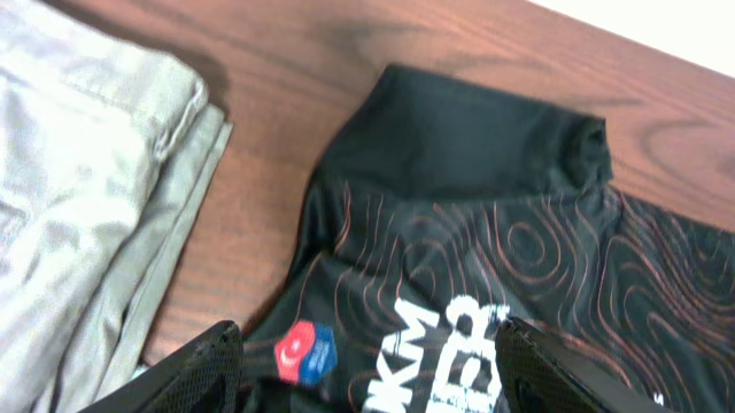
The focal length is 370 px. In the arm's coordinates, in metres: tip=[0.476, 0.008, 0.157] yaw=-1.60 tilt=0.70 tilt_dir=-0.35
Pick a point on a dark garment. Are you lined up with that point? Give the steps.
Dark garment: pixel (471, 228)
Where the gripper would land if lowered vertically: (308, 304)
Error right in the picture: about 0.123 m
Error up in the picture: about 0.056 m
Picture right, in the arm's axes = (cos(yaw), sin(yaw)) = (cos(-1.60), sin(-1.60)) = (-0.029, -1.000)
Picture up, in the arm's axes = (-sin(yaw), cos(yaw)) = (1.000, -0.029)
Move = error right * picture right + error up * picture up = 0.123 * (-0.029, -1.000) + 0.056 * (1.000, -0.029) = (0.052, -0.125) m
Goal = tip + move = (0.476, 0.008) + (0.052, -0.125) = (0.528, -0.117) m
Distance to move = sqrt(0.052^2 + (-0.125)^2) = 0.135 m
Lined up (within 0.02 m)? 0.135 >= 0.02, so no
